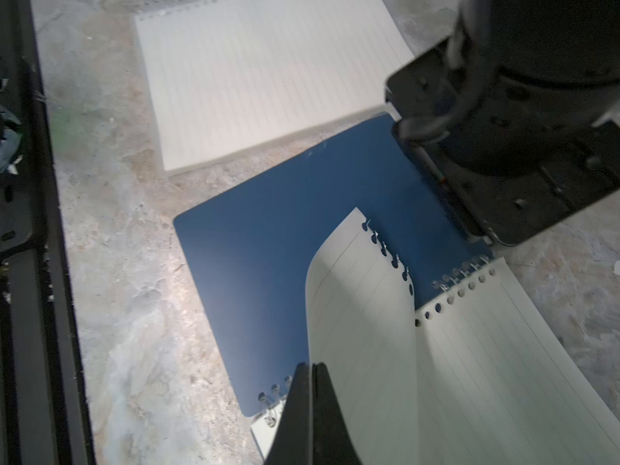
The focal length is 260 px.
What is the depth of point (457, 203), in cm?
14.0
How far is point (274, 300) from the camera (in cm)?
19.6
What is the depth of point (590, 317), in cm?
19.7
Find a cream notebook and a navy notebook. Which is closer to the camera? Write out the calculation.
Cream notebook: pixel (258, 70), depth: about 25.8 cm
Navy notebook: pixel (253, 235), depth: about 21.0 cm
Comparison: 21.0 < 25.8
Closer: navy notebook
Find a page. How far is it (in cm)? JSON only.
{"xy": [509, 404], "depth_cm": 17.8}
